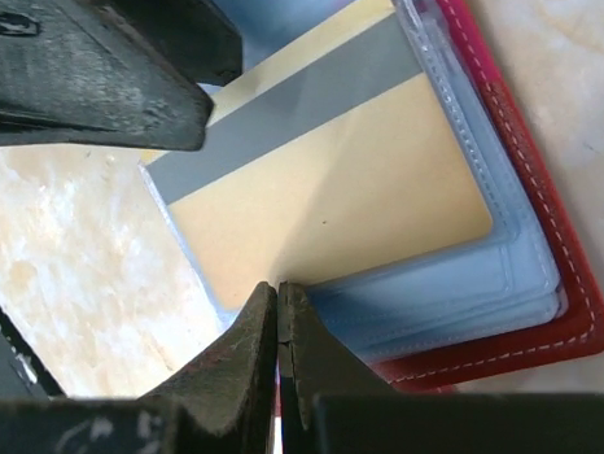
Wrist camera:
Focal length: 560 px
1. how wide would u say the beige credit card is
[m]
0.054 m
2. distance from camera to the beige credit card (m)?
0.133 m
